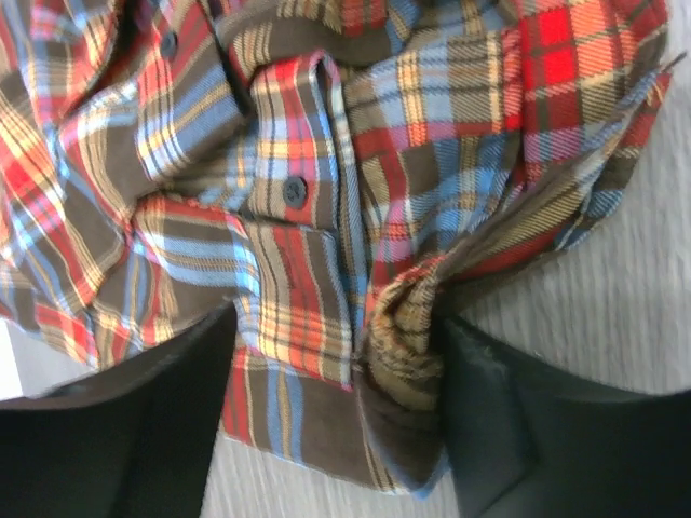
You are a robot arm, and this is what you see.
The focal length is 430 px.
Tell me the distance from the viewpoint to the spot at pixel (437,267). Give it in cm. about 11.5 centimeters
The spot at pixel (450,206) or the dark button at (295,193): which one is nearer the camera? the spot at pixel (450,206)
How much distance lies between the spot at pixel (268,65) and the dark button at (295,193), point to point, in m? about 0.045 meters
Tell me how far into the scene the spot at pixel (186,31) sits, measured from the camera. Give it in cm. about 17.1 centimeters
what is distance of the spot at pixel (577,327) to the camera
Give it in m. about 0.121 meters
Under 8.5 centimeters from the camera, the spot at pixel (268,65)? no
